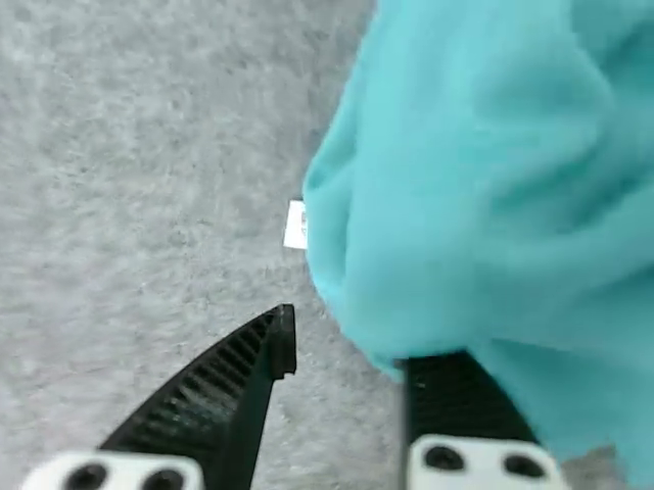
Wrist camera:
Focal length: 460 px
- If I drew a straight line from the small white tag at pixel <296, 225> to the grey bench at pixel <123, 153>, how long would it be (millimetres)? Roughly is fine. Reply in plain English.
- ~57 millimetres
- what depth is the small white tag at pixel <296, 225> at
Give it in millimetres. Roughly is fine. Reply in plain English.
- I'd say 149 millimetres.
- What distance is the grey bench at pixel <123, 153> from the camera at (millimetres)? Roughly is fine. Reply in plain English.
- I'd say 141 millimetres.
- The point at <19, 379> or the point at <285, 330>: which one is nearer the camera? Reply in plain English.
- The point at <285, 330> is closer.
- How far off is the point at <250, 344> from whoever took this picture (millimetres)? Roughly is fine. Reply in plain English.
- It's roughly 115 millimetres from the lens.
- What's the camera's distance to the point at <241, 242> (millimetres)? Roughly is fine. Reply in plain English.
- The depth is 151 millimetres.
